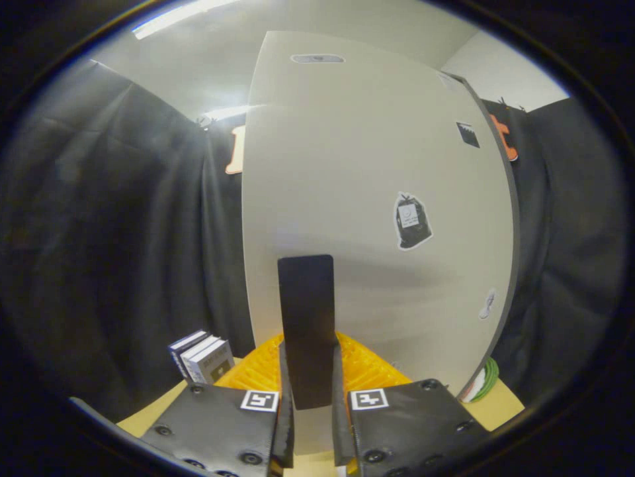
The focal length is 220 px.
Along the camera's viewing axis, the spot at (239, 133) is 84.0 cm out.
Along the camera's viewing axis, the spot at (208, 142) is 88.0 cm out.
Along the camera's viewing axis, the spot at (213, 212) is 83.2 cm out.
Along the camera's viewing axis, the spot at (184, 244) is 75.8 cm out.
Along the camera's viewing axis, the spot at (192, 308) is 73.7 cm out.
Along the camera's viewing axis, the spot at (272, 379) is 7.7 cm out.
